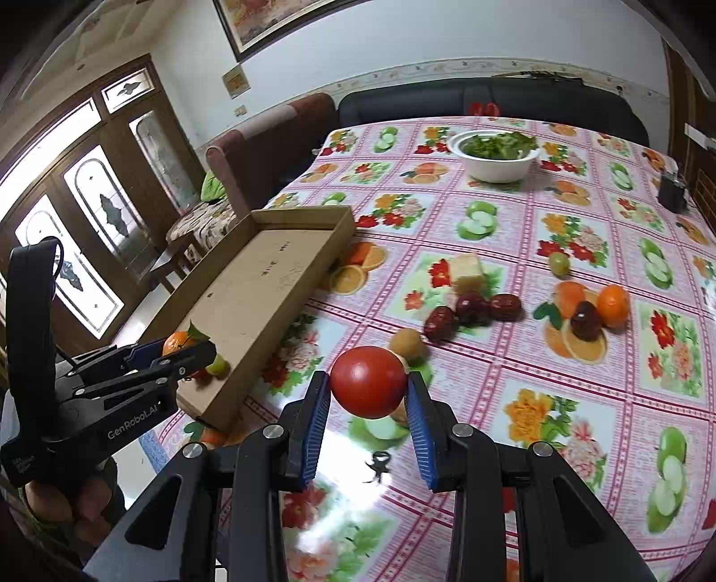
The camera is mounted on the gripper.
- Cropping away the half of the image with the small orange located at 568,292, which half would be kept, right or left?
- Left
- If a horizontal line swept down the image from its top edge, which would it touch first, the red tomato located at 369,380 or the small orange located at 568,292?
- The small orange
- Tap the red tomato located at 369,380 on its left side, camera view. Does the red tomato located at 369,380 end up farther or closer, relative to the small orange located at 568,292?
- Closer
- Is the claim 'the small orange located at 568,292 is nearer the camera than the red tomato located at 369,380' false?
- Yes
